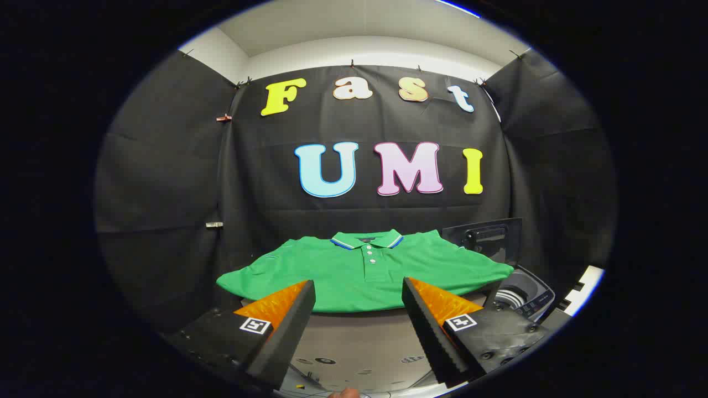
Give me the difference in range between the spot at 347,220 and the spot at 470,310, the first being farther. (Unit: cm) 79.5
How far is the spot at 426,120 from me, looking through this camera (cm)? 87.8
How far into the scene is the spot at 327,121, counting from the camera (cm)? 84.3
From this vantage point, how far off is the spot at 237,132 (cm)? 80.0
Distance of the spot at 383,195 from the lens (cm)? 88.1
Give me the range from the camera to the spot at 456,202. (Unit: cm) 89.8
What's the spatial distance between the spot at 347,220 and the spot at 456,202 (cm)? 61.4
